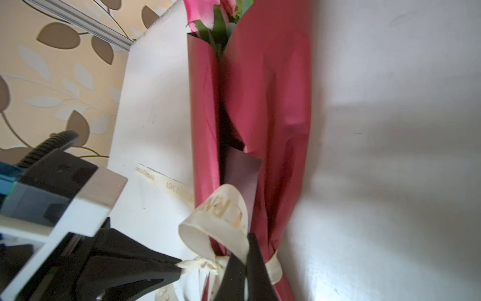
Is the robot's tool lined up with the shiny red wrap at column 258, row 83, allowing 0.05 metres of error?
no
How far forward, along the gripper's axis, is the shiny red wrap from the tips of the jaws, in metres? Round it.
around 0.07 metres
